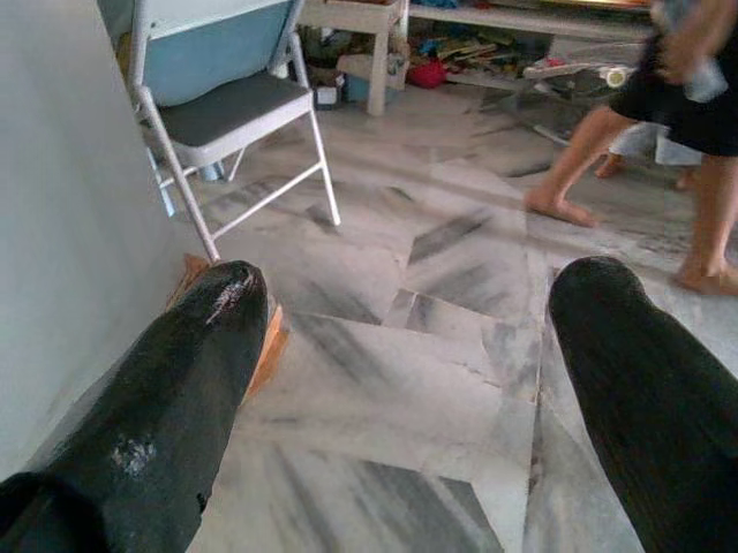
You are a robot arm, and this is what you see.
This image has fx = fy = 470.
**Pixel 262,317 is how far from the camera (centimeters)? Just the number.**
9.9

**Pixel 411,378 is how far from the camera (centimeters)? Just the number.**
97.2

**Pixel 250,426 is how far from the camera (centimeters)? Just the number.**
87.4

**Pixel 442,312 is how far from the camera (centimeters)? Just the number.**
110.7

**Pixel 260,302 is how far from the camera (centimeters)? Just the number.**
9.5

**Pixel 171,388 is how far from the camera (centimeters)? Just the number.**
6.2

